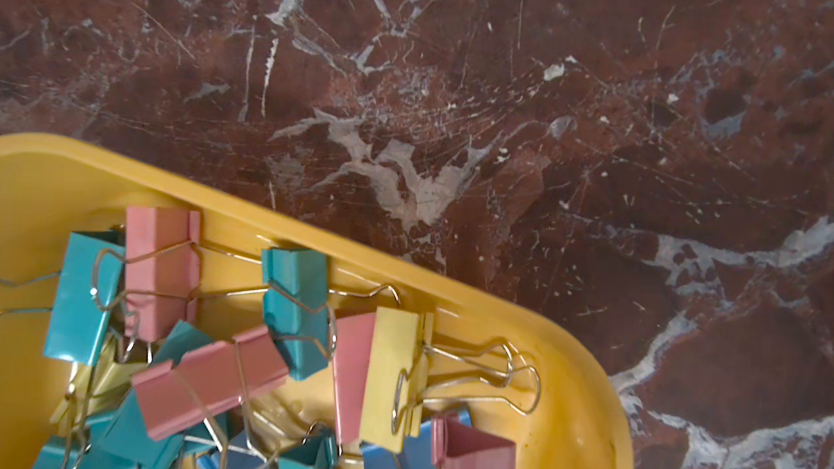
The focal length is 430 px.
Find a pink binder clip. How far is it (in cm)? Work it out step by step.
Position in the image: (225, 373)
Endpoints: (196, 349), (222, 412)
Apparent span = sqrt((222 - 196)**2 + (412 - 349)**2) = 68 px
Physical span ~ 2.8 cm
Depth = focal length * physical span / apparent span = 430 * 2.8 / 68 = 17.7 cm
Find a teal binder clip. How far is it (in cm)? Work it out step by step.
Position in the image: (79, 323)
Endpoints: (69, 361), (100, 232)
Apparent span = sqrt((100 - 69)**2 + (361 - 232)**2) = 133 px
Physical span ~ 5.2 cm
Depth = focal length * physical span / apparent span = 430 * 5.2 / 133 = 16.8 cm
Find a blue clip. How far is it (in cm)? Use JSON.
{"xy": [294, 269], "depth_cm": 17.5}
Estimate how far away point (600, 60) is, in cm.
18.7
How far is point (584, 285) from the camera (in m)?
0.195
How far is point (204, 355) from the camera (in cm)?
17.4
